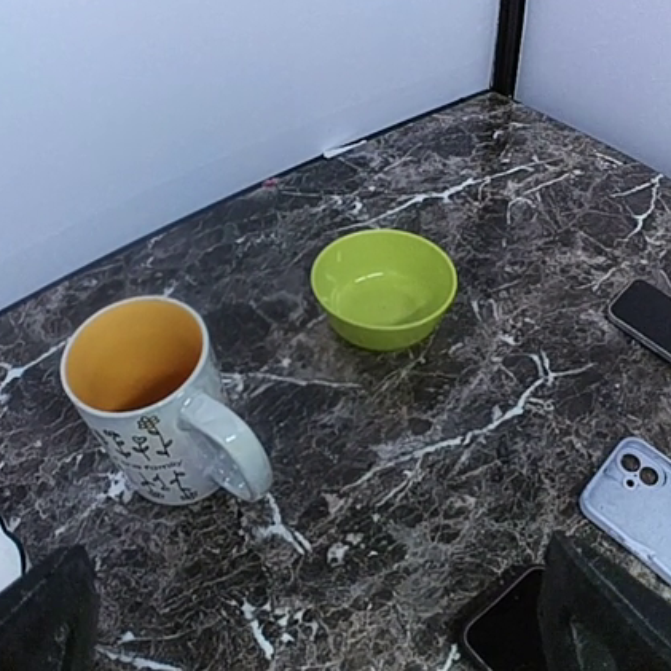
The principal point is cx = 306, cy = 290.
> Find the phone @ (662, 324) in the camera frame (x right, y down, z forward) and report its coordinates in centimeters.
31.5, 2.9, 41.6
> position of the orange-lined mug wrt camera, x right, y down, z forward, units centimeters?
-11.0, 5.8, 34.7
